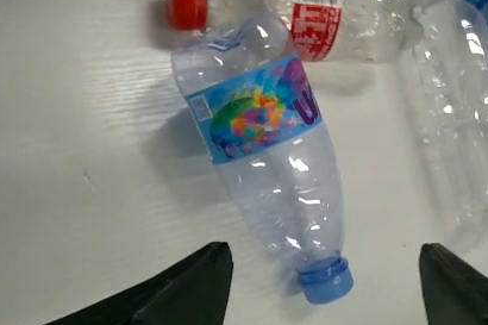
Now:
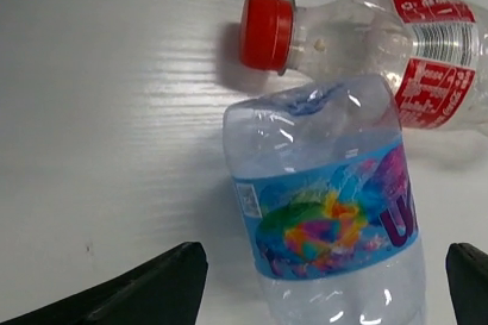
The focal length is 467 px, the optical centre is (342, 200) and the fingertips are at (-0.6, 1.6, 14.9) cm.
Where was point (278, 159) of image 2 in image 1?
[216, 74]
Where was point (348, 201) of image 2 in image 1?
[269, 94]
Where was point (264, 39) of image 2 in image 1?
[187, 5]
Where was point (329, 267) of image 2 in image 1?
[265, 141]
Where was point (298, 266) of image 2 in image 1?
[244, 145]
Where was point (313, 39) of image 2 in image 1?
[223, 1]
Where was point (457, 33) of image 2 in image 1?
out of view
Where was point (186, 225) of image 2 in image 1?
[156, 150]
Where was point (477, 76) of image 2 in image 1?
[344, 12]
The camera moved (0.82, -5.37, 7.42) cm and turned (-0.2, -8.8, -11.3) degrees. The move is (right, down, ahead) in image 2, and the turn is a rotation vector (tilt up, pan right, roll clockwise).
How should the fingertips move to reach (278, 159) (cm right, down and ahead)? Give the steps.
In image 1: (216, 74)
Lens distortion: small
Without the rotation = (216, 74) rotated by (0.2, 8.8, 11.3) degrees = (316, 61)
Disparity in y = 61 − 159 = -98 px
Pixels from centre = 61 − 200 = -139 px
Depth = (focal length × move down − pixels from centre × move ahead) / disparity = (467 × (-5.37) − (-139) × 7.42) / (-98) = (-2507.79 − (-1031.38)) / (-98) = -1476.41 / (-98) = 15.1 cm
Right of the camera = (x − centre x) × depth / focal length = (278 − 342) × 15.1 / 467 = -2.1 cm
Down from the camera = (y − centre y) × depth / focal length = (159 − 200) × 15.1 / 467 = -1.3 cm
From the fingertips = (right, down, depth) − fingertips = (-2.1, -1.3, 15.1) − (-0.6, 1.6, 14.9) = (-1.5, -2.9, 0.2) cm
If I closed now, would that point be between the fingertips? no
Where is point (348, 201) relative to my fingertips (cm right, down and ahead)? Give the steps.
In image 1: (269, 94)
Lens distortion: small
Without the rotation = (269, 94) rotated by (0.2, 8.8, 11.3) degrees = (363, 88)
Disparity in y = 88 − 201 = -113 px
Pixels from centre = 88 − 200 = -112 px
Depth = (focal length × move down − pixels from centre × move ahead) / disparity = (467 × (-5.37) − (-112) × 7.42) / (-113) = (-2507.79 − (-831.04)) / (-113) = -1676.75 / (-113) = 14.8 cm
Right of the camera = (x − centre x) × depth / focal length = (348 − 342) × 14.8 / 467 = 0.2 cm
Down from the camera = (y − centre y) × depth / focal length = (201 − 200) × 14.8 / 467 = 0.0 cm
From the fingertips = (right, down, depth) − fingertips = (0.2, 0.0, 14.8) − (-0.6, 1.6, 14.9) = (0.8, -1.6, -0.1) cm
If I closed now, would that point be between the fingertips? maybe
